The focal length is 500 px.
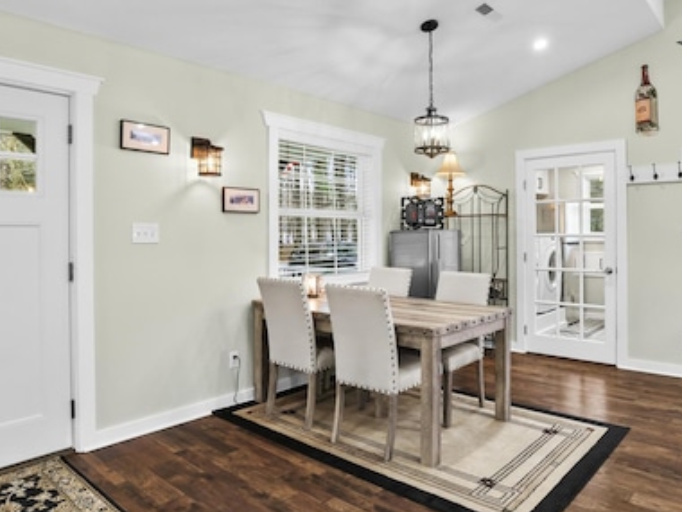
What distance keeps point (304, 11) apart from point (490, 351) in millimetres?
3604

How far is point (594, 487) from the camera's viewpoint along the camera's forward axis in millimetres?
2426

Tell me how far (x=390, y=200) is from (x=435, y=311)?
2158 mm

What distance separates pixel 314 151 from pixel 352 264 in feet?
3.82

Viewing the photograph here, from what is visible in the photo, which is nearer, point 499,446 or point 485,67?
point 499,446

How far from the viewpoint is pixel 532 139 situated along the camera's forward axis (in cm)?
487

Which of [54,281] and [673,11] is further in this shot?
[673,11]

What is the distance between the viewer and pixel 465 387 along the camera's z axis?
406cm

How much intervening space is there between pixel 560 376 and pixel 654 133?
2.24 metres

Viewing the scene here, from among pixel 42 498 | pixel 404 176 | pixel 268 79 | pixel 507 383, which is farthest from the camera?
pixel 404 176

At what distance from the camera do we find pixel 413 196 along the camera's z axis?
212 inches

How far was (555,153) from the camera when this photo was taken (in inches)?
186

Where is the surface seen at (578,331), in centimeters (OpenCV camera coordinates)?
(230, 72, 472)

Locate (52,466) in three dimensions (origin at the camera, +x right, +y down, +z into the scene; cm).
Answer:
(-154, 113, 287)

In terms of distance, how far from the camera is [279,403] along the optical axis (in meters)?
3.81

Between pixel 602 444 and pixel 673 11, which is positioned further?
pixel 673 11

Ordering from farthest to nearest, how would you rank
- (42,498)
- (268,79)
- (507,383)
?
(268,79) → (507,383) → (42,498)

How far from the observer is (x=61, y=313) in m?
3.01

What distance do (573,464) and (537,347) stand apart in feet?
8.00

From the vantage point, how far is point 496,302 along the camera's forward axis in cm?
521

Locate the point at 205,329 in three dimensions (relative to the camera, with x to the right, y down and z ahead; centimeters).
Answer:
(-93, 51, 359)

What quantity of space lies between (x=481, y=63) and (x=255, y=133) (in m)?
2.04

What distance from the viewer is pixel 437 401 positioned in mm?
2707
